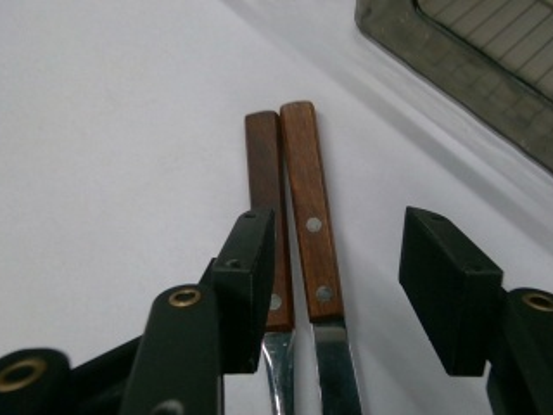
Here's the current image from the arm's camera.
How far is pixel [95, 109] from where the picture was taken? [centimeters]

19.7 centimeters

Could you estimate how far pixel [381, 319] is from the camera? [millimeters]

140 millimeters

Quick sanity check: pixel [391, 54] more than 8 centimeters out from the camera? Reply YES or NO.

YES

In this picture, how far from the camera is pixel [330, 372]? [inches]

5.1 inches

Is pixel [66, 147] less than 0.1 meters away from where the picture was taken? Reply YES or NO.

NO

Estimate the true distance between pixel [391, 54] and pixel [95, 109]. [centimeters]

15.3 centimeters

